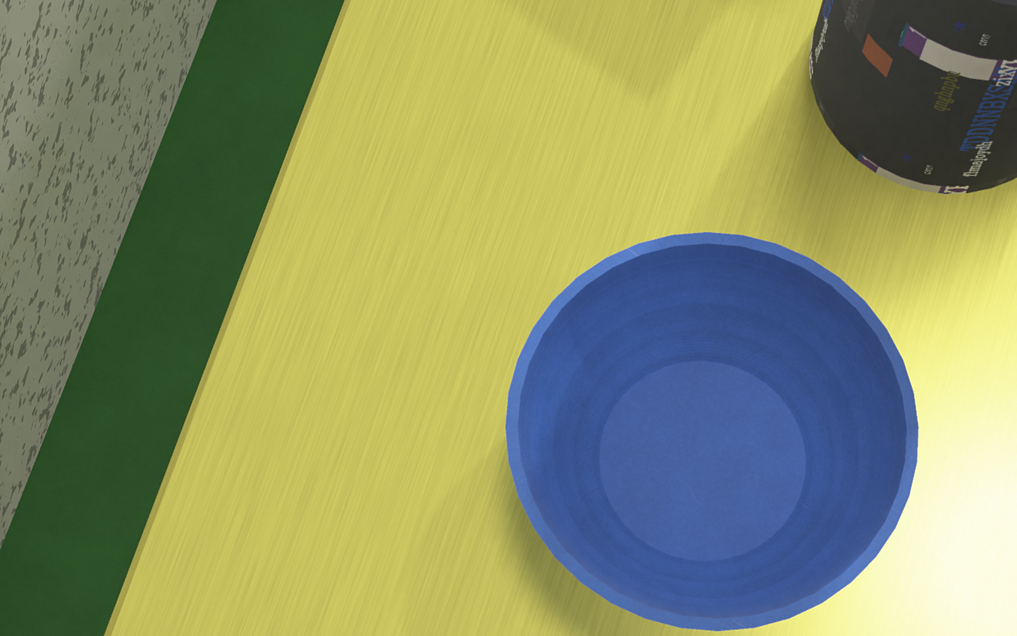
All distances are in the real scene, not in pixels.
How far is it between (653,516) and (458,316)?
0.073 m

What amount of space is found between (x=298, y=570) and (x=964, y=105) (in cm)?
20.0

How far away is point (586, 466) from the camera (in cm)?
72.0

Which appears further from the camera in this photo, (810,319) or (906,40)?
(810,319)

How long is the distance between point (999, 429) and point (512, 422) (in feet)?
0.424

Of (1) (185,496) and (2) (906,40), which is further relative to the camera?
(1) (185,496)

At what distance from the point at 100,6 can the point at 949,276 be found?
0.660 m

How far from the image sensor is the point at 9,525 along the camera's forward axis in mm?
1457

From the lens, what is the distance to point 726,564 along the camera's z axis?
2.341 feet

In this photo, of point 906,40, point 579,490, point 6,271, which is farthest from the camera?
point 6,271

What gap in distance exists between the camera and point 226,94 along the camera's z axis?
5.028 feet

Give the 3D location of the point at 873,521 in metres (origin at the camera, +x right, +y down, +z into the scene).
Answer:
(0.088, 0.049, 0.696)

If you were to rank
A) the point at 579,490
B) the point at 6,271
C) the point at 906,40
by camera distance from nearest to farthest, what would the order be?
the point at 906,40
the point at 579,490
the point at 6,271

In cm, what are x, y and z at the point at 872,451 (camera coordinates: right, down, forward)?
(9.0, 3.3, 70.9)

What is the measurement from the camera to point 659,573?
709 mm

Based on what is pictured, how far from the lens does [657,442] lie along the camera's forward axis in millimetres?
724

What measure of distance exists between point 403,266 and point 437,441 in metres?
0.048

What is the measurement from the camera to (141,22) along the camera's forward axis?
4.594 ft

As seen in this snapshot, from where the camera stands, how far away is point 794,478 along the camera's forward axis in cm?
72.2

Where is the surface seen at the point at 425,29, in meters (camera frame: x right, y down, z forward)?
(-0.022, -0.077, 0.763)

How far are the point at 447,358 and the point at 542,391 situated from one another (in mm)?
36

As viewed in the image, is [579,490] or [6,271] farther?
[6,271]

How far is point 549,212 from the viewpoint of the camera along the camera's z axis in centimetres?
74.7
